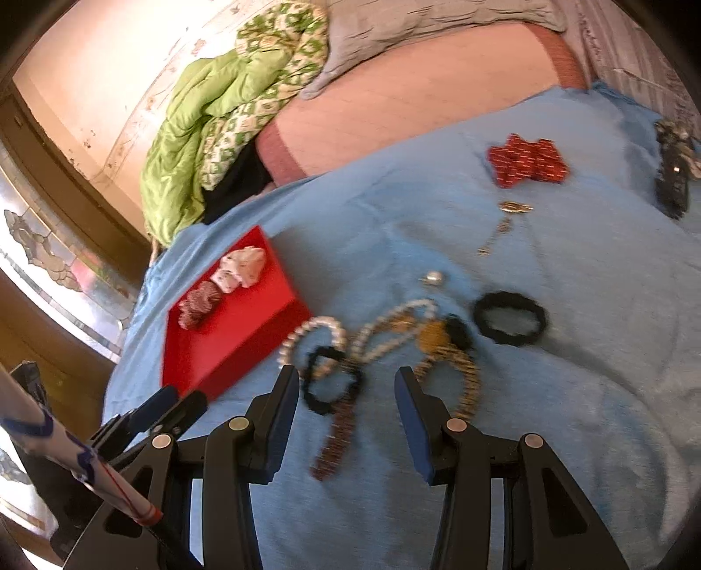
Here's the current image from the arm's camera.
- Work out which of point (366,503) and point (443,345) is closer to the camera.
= point (366,503)
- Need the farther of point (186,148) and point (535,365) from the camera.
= point (186,148)
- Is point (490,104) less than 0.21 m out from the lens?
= no
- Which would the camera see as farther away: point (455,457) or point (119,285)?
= point (119,285)
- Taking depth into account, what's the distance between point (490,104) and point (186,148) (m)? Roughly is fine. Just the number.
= 0.75
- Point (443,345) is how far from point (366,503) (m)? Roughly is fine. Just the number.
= 0.12
